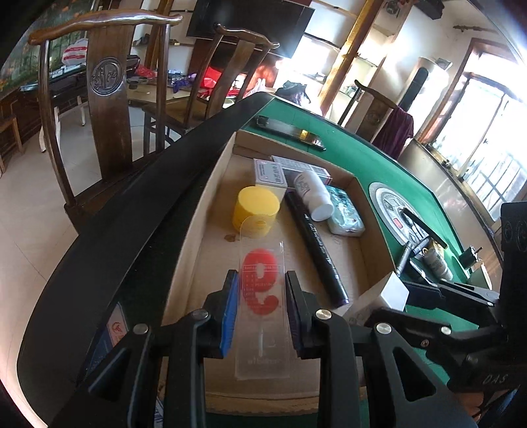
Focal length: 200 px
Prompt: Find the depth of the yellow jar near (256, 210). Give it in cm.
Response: It's about 16.7 centimetres away.

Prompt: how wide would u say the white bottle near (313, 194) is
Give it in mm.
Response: 32 millimetres or so.

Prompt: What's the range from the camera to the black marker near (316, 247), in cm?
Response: It's 19.0 centimetres away.

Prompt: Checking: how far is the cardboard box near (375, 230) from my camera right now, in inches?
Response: 8.9 inches from the camera.

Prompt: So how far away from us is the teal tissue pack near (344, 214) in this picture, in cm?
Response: Roughly 23.1 centimetres from the viewpoint.

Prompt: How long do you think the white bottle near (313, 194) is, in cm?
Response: around 6.5 centimetres

